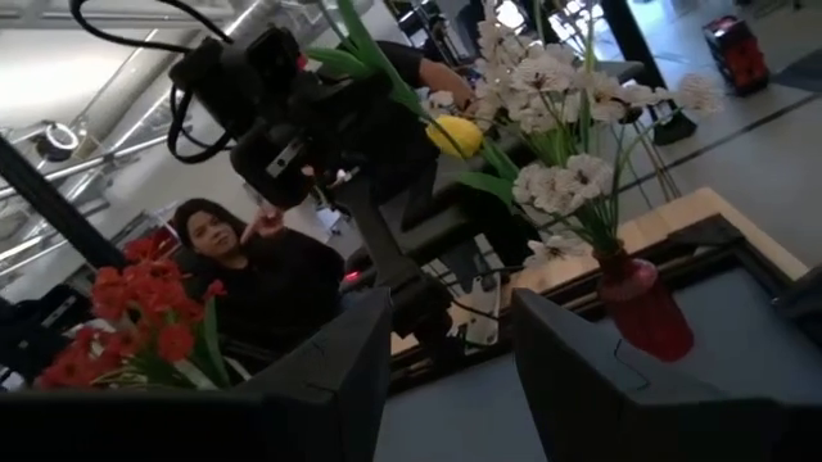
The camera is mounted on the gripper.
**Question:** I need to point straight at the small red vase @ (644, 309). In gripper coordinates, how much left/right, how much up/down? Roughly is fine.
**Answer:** 20 cm to the right and 14 cm down.

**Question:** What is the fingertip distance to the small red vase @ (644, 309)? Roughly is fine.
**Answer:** Around 34 cm.

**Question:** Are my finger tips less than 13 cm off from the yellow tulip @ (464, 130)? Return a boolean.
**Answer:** False

